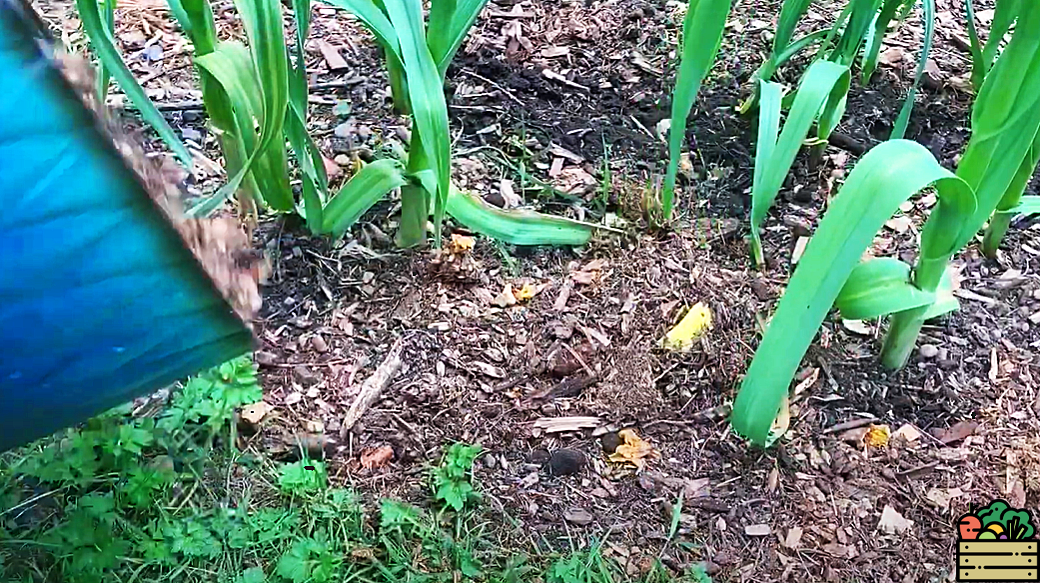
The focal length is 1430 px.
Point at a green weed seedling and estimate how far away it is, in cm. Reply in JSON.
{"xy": [456, 477], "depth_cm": 107.5}
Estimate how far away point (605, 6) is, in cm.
145.5
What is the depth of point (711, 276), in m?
1.200
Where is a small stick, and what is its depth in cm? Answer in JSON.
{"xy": [373, 388], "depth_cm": 113.2}
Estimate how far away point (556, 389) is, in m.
1.135
